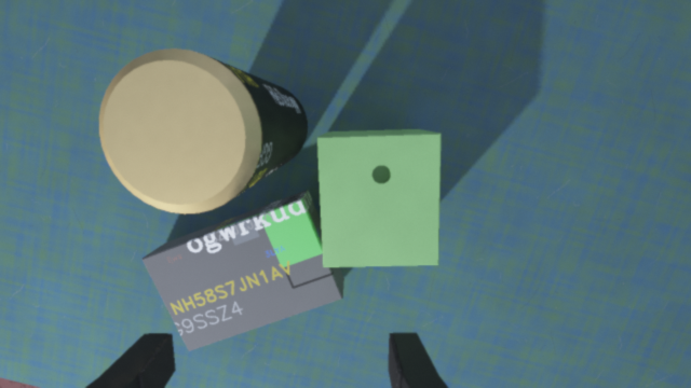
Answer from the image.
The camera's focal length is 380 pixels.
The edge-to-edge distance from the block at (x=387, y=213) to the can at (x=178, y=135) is 1.2 centimetres.
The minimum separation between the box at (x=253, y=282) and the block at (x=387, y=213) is 0.4 centimetres.
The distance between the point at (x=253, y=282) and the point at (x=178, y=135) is 14.1 centimetres.
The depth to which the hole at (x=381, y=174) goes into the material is 0.6 centimetres.
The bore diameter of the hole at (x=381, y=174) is 0.9 centimetres.
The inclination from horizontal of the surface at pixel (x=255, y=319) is 0 degrees.
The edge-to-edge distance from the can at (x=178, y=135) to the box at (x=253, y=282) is 2.2 centimetres.
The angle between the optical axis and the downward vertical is 11 degrees.
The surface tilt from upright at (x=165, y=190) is 90 degrees.
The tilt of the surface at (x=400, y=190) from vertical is 90 degrees.
